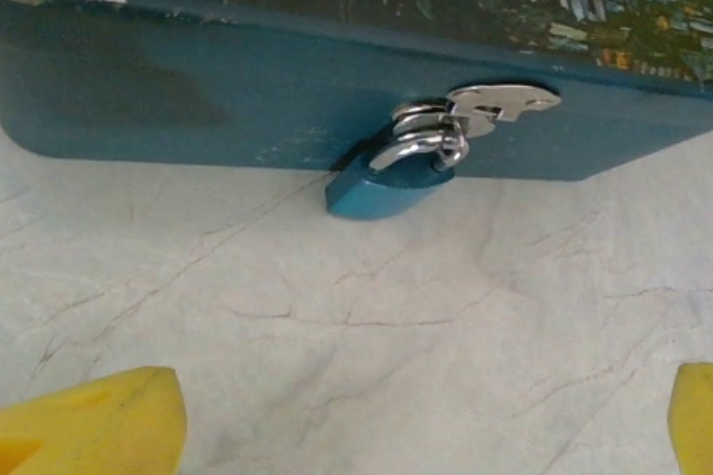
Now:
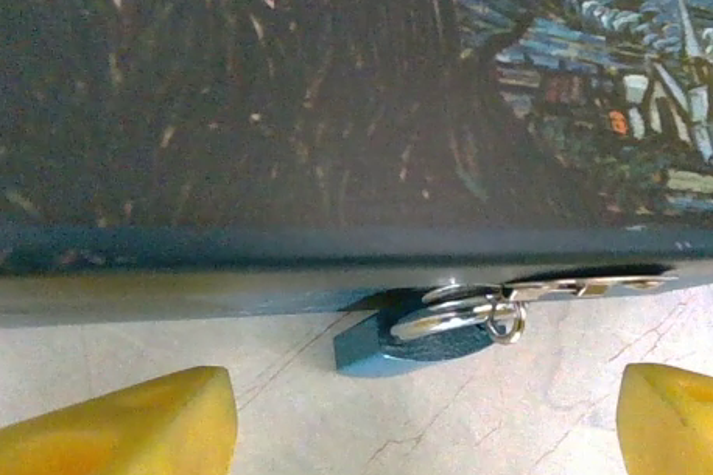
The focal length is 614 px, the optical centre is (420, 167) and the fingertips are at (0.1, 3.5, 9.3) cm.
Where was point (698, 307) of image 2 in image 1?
[608, 217]
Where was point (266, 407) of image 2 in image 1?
[260, 231]
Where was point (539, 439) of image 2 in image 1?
[467, 292]
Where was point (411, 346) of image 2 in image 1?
[383, 174]
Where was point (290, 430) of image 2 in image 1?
[276, 250]
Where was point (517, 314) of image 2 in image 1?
[459, 145]
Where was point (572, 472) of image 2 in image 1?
[491, 320]
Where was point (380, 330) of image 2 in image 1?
[362, 167]
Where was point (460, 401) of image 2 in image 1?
[407, 253]
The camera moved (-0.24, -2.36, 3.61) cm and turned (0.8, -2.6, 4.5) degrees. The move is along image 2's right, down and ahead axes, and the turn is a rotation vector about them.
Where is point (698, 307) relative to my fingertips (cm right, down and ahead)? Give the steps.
Same point in image 1: (608, 217)
Lens distortion: small
Corrected for the turn = (608, 217) rotated by (-0.8, 2.6, -4.5) degrees = (643, 210)
Disparity in y = 210 - 307 = -97 px
Pixels from centre = 210 - 167 = 43 px
Depth = (focal length * move down - pixels from centre * move ahead) / disparity = (614 * (-2.36) - 43 * 3.61) / (-97) = (-1449.04 - 155.23) / (-97) = -1604.27 / (-97) = 16.5 cm
Right of the camera = (x - centre x) * depth / focal length = (698 - 420) * 16.5 / 614 = 7.5 cm
Down from the camera = (y - centre y) * depth / focal length = (307 - 167) * 16.5 / 614 = 3.8 cm
Offset = (right, down, depth) - fingertips = (7.5, 3.8, 16.5) - (0.1, 3.5, 9.3) = (7.4, 0.3, 7.2) cm
Between the fingers? no
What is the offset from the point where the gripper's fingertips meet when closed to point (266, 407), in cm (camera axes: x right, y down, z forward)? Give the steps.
Same point in image 1: (260, 231)
Lens distortion: small
Corrected for the turn = (260, 231) rotated by (-0.8, 2.6, -4.5) degrees = (295, 250)
Disparity in y = 250 - 407 = -157 px
Pixels from centre = 250 - 167 = 83 px
Depth = (focal length * move down - pixels from centre * move ahead) / disparity = (614 * (-2.36) - 83 * 3.61) / (-157) = (-1449.04 - 299.63) / (-157) = -1748.67 / (-157) = 11.1 cm
Right of the camera = (x - centre x) * depth / focal length = (266 - 420) * 11.1 / 614 = -2.8 cm
Down from the camera = (y - centre y) * depth / focal length = (407 - 167) * 11.1 / 614 = 4.3 cm
Offset = (right, down, depth) - fingertips = (-2.8, 4.3, 11.1) - (0.1, 3.5, 9.3) = (-2.9, 0.8, 1.8) cm
Between the fingers? maybe
